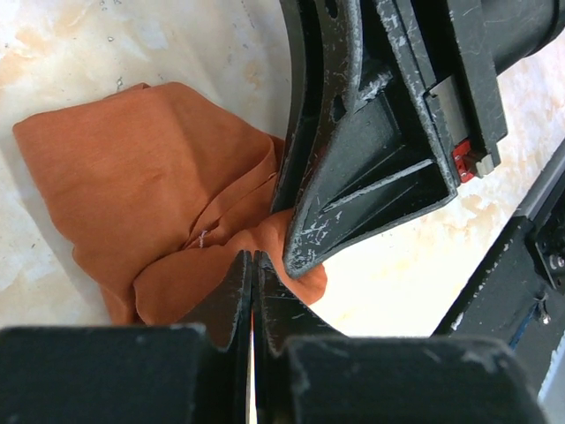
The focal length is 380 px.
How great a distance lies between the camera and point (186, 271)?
0.144m

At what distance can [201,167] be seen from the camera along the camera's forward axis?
17.4 cm

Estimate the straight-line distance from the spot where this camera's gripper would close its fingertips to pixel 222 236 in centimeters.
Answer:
2.9

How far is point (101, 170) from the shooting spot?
0.144 metres

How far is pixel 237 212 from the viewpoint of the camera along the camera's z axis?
178 mm

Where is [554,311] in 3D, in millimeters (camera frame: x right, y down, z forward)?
(248, 91, 366)

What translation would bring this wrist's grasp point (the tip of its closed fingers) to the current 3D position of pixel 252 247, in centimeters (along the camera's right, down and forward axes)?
(-0.1, -0.4, 1.3)

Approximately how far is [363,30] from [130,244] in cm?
11.5

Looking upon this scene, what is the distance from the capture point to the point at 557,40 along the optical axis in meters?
0.454

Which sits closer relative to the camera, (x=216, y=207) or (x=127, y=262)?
(x=127, y=262)

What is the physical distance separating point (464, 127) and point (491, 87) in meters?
0.019

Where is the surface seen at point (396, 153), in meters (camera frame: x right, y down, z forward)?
(0.046, -0.024, 0.161)

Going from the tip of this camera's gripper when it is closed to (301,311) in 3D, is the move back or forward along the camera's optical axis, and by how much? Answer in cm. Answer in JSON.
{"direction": "back", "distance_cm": 5.9}

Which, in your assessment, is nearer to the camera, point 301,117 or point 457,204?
point 301,117

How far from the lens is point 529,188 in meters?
0.379

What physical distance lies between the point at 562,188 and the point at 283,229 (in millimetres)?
361

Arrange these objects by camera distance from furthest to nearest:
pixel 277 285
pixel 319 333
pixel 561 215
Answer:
pixel 561 215 > pixel 277 285 > pixel 319 333

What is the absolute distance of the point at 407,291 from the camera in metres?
0.262

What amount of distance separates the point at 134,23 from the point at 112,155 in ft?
0.219

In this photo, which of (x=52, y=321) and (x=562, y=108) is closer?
(x=52, y=321)

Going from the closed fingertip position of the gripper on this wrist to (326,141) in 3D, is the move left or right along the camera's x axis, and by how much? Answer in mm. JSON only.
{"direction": "right", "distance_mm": 28}

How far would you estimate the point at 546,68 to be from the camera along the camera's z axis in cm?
43.1

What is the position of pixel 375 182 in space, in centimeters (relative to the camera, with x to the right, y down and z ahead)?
(3.7, -1.2, 15.8)

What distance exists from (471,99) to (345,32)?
0.051 meters

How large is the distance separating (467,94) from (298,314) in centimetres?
10.1

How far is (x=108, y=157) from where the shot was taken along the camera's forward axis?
14.6 cm

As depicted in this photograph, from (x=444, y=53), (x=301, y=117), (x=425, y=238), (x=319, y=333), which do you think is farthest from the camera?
(x=425, y=238)
